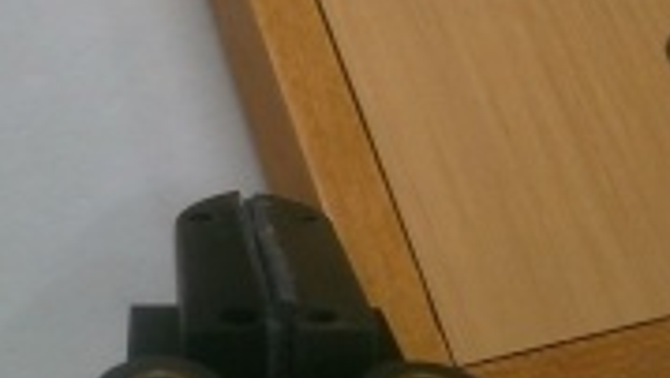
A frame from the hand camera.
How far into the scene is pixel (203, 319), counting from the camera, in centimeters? The camera is 8.0 cm from pixel (203, 319).
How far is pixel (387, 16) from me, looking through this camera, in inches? It's roughly 5.2 in from the lens.
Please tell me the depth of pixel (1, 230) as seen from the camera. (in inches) 4.4 in from the camera.
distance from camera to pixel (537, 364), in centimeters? Around 10.6 cm.
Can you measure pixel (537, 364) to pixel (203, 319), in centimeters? Close to 4.8 cm.
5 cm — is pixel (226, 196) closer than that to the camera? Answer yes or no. no
